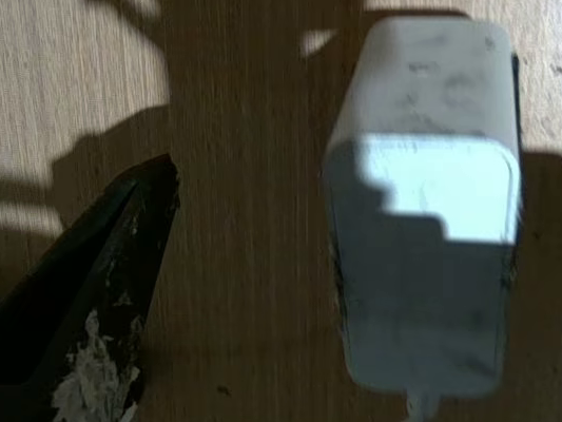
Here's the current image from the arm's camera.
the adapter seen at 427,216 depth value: 11.2 centimetres
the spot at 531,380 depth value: 17.2 centimetres
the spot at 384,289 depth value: 12.3 centimetres
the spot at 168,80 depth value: 17.3 centimetres
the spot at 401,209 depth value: 11.3 centimetres
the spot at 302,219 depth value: 17.6 centimetres
